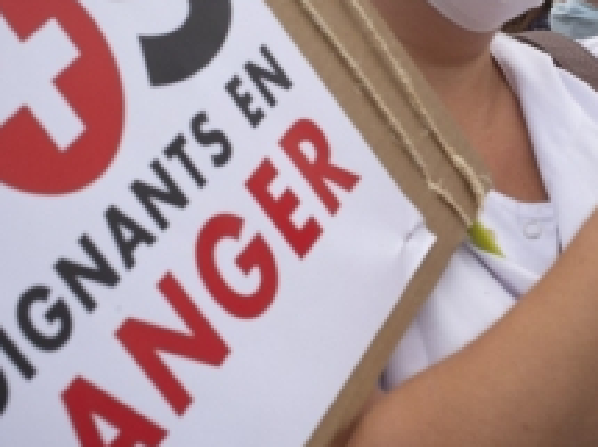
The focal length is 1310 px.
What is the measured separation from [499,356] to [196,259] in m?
0.25

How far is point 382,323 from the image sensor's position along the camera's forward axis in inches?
41.3

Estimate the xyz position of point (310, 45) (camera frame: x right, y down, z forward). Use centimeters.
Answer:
(1, -15, 109)

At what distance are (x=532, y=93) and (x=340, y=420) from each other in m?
0.68

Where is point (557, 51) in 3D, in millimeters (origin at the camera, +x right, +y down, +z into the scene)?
(337, -226, 1689)

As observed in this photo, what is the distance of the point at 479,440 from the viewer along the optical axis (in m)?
1.01

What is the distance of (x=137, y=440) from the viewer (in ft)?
2.95

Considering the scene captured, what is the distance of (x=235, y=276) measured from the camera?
976 mm

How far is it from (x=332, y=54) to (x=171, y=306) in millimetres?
277

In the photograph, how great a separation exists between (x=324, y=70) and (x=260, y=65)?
2.4 inches

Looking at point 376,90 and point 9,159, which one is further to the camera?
point 376,90

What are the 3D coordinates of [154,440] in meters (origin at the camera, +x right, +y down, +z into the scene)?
(-0.09, 0.14, 0.91)

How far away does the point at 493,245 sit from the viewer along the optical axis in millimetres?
1293

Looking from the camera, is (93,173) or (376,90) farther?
(376,90)

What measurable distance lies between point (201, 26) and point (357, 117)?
0.51 feet

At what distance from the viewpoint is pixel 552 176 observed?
1431 mm

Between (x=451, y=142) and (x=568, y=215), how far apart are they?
0.89 ft

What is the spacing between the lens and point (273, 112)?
1041 mm

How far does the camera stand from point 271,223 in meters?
1.01

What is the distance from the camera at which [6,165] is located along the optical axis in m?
0.91
